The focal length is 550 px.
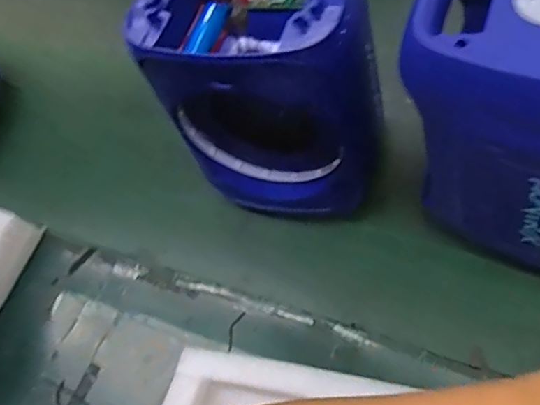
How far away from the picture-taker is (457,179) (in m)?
0.39

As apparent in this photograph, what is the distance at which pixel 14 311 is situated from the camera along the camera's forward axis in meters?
0.57

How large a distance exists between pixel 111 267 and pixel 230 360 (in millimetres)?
178

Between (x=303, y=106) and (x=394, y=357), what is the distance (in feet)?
0.72

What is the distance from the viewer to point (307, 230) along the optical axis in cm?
55.3

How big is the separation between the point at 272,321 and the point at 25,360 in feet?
0.76

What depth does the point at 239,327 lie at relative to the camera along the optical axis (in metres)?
0.50

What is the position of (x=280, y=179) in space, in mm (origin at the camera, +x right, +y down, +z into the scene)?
(12, -23, 527)

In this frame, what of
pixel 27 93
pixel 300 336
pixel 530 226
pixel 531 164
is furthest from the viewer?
pixel 27 93

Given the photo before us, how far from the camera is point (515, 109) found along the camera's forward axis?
301mm

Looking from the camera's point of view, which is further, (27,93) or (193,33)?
(27,93)

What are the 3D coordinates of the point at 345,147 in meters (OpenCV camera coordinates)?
(0.065, -0.047, 0.463)

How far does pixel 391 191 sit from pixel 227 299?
186 mm

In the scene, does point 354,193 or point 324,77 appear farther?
point 354,193

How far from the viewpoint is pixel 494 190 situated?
37.3cm

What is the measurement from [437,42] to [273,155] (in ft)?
0.73

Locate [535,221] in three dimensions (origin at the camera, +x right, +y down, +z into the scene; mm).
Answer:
(190, 14, 373)

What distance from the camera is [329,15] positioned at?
14.44 inches

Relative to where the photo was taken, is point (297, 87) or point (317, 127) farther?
point (317, 127)

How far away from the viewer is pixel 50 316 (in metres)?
0.56

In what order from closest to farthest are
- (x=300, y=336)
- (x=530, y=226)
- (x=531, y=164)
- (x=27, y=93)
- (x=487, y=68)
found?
(x=487, y=68)
(x=531, y=164)
(x=530, y=226)
(x=300, y=336)
(x=27, y=93)

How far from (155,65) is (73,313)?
0.26m

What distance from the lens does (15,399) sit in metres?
0.53
